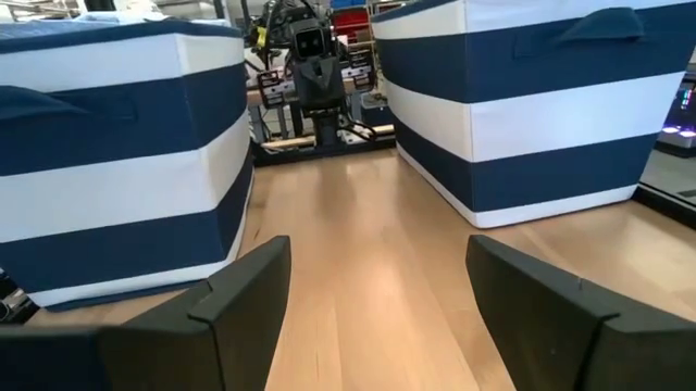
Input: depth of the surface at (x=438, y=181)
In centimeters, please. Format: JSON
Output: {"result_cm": 50.1}
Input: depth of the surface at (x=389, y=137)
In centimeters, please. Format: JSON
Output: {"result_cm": 76.0}
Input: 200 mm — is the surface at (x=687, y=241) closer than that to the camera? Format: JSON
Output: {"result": false}
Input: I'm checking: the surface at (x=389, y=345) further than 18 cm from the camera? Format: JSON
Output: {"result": true}
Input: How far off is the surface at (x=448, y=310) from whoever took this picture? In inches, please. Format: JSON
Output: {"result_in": 12.2}
